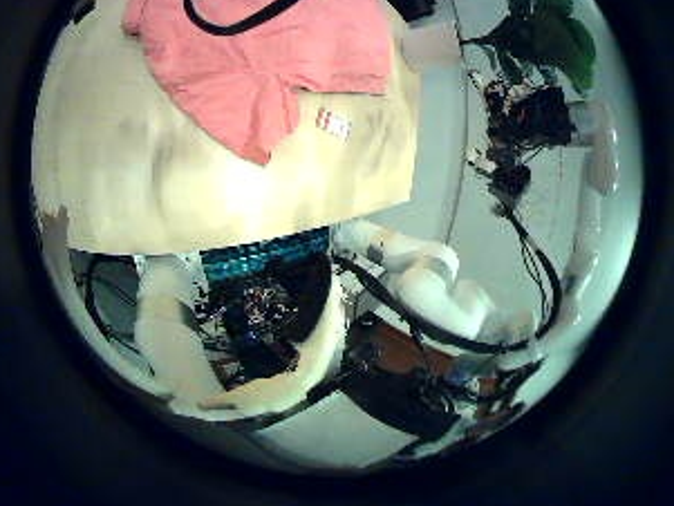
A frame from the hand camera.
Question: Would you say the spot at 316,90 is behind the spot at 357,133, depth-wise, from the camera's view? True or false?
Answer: False

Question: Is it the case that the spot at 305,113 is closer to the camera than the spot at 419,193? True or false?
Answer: True

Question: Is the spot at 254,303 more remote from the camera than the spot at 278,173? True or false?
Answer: True

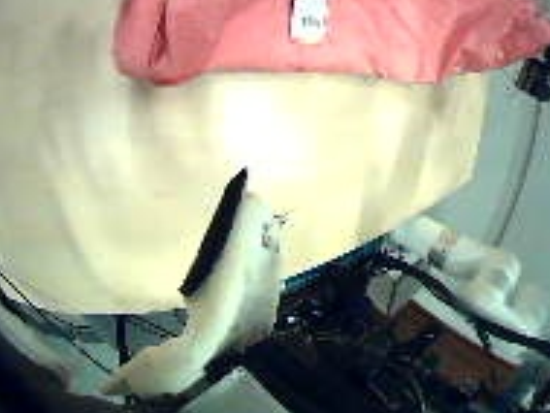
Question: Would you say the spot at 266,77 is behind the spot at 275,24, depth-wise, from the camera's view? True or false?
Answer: True

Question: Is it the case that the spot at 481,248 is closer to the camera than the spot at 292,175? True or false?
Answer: False

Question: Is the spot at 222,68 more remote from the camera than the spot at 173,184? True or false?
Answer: False

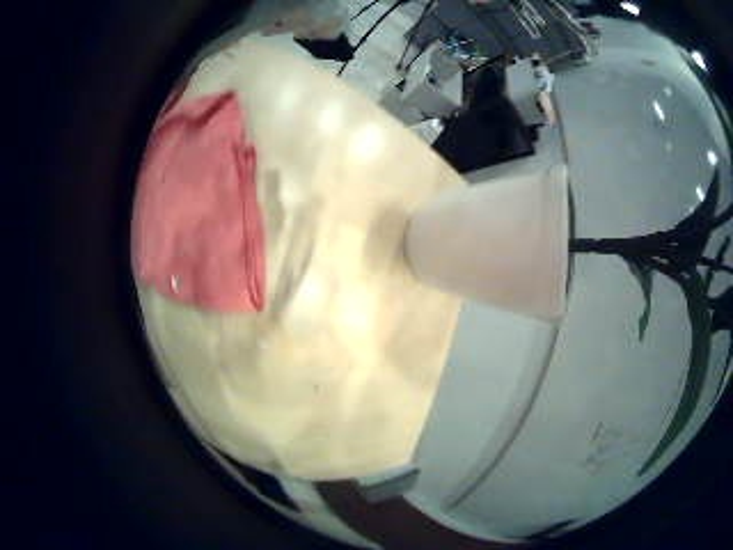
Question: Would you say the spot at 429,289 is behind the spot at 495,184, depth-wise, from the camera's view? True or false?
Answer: True

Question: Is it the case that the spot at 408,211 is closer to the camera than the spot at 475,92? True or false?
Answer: True

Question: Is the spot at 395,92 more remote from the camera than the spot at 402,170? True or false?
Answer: True

